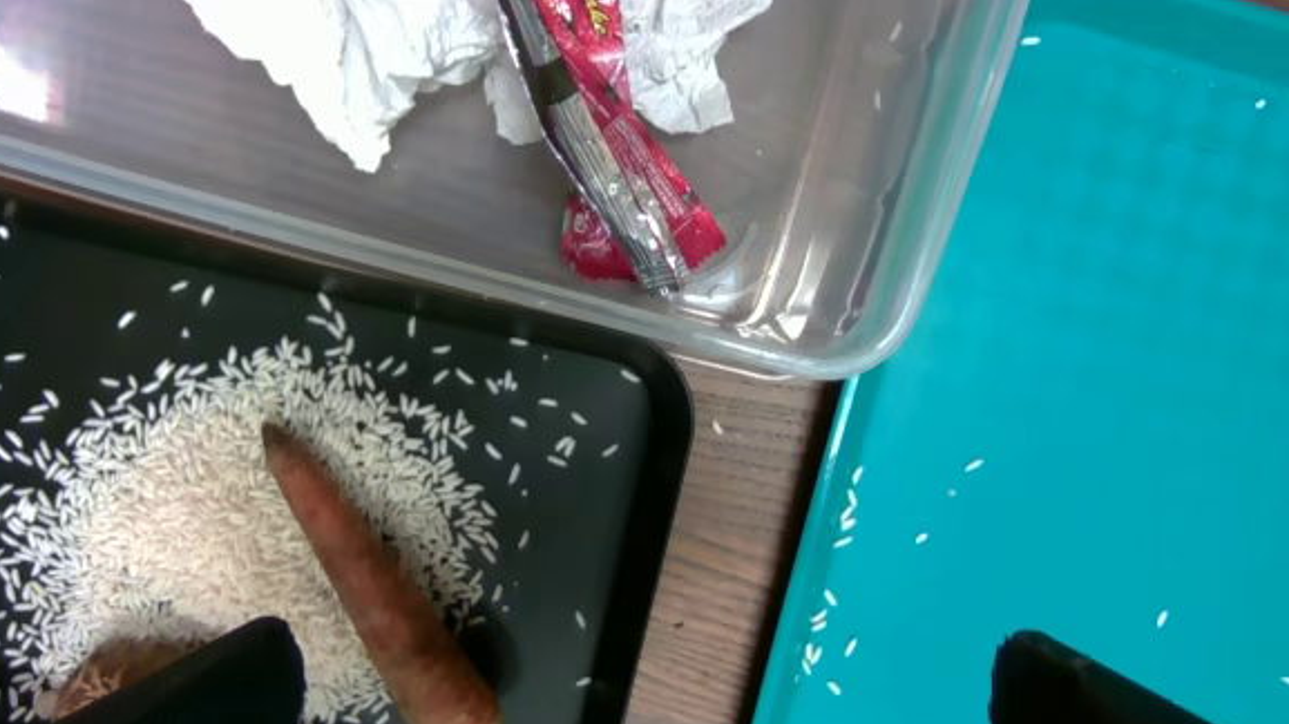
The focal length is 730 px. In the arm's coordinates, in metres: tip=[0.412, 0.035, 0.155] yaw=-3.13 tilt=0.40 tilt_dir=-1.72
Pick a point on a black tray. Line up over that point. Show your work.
Black tray: pixel (602, 490)
Where the gripper would land: (617, 469)
Gap right in the image ≈ -0.006 m
Gap up in the image ≈ -0.008 m
Image right, in the arm's axes = (cos(yaw), sin(yaw)) = (cos(-3.13), sin(-3.13)) = (-1.000, -0.012)
Image up, in the arm's axes = (-sin(yaw), cos(yaw)) = (0.012, -1.000)
Move = gap right · image right + gap up · image up = -0.006 · (-1.000, -0.012) + (-0.008) · (0.012, -1.000) = (0.006, 0.008) m
Goal = tip + move = (0.412, 0.035) + (0.006, 0.008) = (0.418, 0.043) m
Length of the move = √(0.006² + 0.008²) = 0.010 m
Lined up before moving (within 0.02 m)? 0.010 < 0.02, so yes
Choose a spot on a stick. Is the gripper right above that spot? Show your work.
Stick: pixel (380, 591)
Where the gripper would land: (617, 469)
Gap right in the image ≈ -0.075 m
Gap up in the image ≈ -0.037 m
Image right, in the arm's axes = (cos(yaw), sin(yaw)) = (cos(-3.13), sin(-3.13)) = (-1.000, -0.012)
Image up, in the arm's axes = (-sin(yaw), cos(yaw)) = (0.012, -1.000)
Move = gap right · image right + gap up · image up = -0.075 · (-1.000, -0.012) + (-0.037) · (0.012, -1.000) = (0.075, 0.038) m
Goal = tip + move = (0.412, 0.035) + (0.075, 0.038) = (0.487, 0.073) m
Length of the move = √(0.075² + 0.038²) = 0.084 m
Lined up (within 0.02 m)? 0.084 ≥ 0.02, so no
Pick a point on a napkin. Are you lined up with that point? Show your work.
Napkin: pixel (358, 52)
Where the gripper would land: (617, 469)
Gap right in the image ≈ -0.075 m
Gap up in the image ≈ 0.122 m
Image right, in the arm's axes = (cos(yaw), sin(yaw)) = (cos(-3.13), sin(-3.13)) = (-1.000, -0.012)
Image up, in the arm's axes = (-sin(yaw), cos(yaw)) = (0.012, -1.000)
Move = gap right · image right + gap up · image up = -0.075 · (-1.000, -0.012) + 0.122 · (0.012, -1.000) = (0.076, -0.121) m
Goal = tip + move = (0.412, 0.035) + (0.076, -0.121) = (0.488, -0.086) m
Length of the move = √(0.076² + (-0.121)²) = 0.143 m
Lined up (within 0.02 m)? 0.143 ≥ 0.02, so no
